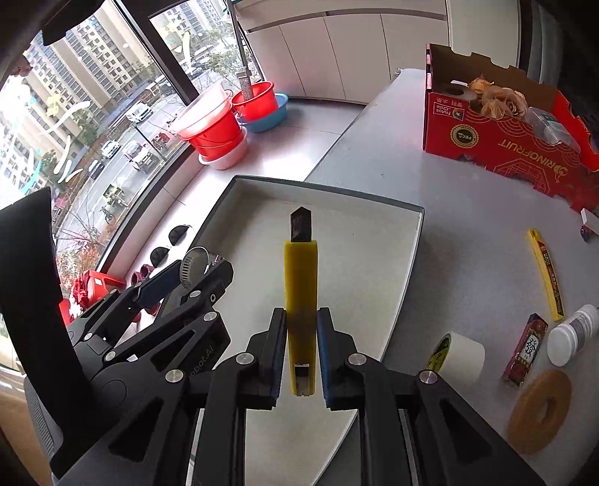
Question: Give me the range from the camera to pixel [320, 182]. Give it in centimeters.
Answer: approximately 25.8 cm

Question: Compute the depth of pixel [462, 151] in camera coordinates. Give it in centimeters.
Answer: approximately 20.3 cm

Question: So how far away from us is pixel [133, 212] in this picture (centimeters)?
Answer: approximately 107.8 cm

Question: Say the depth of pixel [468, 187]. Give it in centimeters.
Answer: approximately 20.3 cm

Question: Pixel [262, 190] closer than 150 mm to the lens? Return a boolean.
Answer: false

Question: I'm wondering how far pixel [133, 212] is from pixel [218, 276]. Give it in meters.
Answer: approximately 1.343 m

